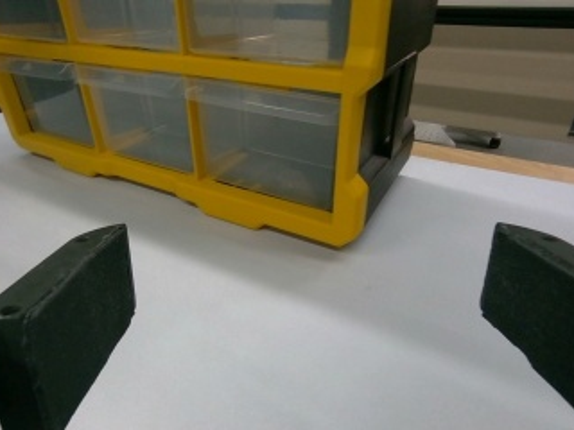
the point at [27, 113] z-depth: 401 millimetres
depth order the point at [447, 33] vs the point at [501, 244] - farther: The point at [447, 33]
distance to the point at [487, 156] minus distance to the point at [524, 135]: -795 millimetres
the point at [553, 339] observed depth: 79 millimetres
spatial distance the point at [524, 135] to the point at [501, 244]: 1385 millimetres
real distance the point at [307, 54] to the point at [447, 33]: 1177 millimetres
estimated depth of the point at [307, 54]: 225 millimetres
